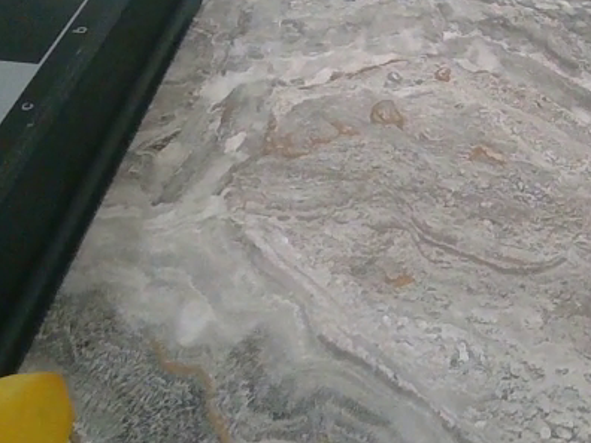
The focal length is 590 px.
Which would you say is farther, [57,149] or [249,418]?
[57,149]

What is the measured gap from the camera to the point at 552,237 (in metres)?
0.19

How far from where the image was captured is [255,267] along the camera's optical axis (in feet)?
0.65

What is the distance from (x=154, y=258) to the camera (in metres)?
0.20

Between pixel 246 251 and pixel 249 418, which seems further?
pixel 246 251

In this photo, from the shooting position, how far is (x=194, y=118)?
24.1 cm

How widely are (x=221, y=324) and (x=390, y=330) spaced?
2.06 inches

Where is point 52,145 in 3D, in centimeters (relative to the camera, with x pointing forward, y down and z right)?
(19.1, -2.4, -7.6)

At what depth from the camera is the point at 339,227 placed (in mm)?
204

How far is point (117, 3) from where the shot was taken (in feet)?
0.73

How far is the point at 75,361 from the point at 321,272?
0.261 feet

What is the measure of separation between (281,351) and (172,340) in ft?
0.11

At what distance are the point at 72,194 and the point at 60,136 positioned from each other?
0.93 inches

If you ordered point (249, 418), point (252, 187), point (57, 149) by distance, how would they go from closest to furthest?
point (249, 418), point (57, 149), point (252, 187)

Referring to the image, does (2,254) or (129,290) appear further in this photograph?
(129,290)

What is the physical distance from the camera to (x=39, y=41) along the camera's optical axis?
21.3cm

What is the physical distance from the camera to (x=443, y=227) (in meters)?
0.20

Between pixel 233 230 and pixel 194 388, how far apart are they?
55 mm

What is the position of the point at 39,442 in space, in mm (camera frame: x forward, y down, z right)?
(93, 33, -38)

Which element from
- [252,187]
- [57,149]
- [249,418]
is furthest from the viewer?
[252,187]

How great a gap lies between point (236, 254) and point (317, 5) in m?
0.14

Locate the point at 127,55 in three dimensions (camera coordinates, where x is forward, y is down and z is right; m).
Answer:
(0.229, -0.064, -0.065)

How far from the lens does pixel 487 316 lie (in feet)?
0.59
